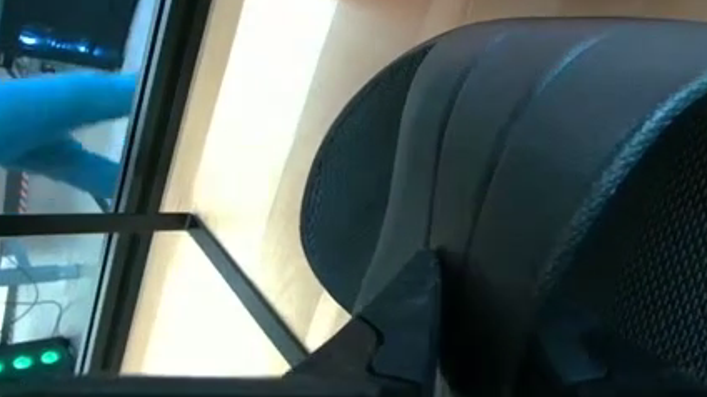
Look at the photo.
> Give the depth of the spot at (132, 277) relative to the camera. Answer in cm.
33 centimeters
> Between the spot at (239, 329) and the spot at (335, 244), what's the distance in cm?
11 centimeters
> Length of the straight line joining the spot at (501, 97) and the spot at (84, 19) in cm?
271 centimeters
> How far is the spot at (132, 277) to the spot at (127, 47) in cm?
251 centimeters
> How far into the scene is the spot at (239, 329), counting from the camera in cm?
26 centimeters
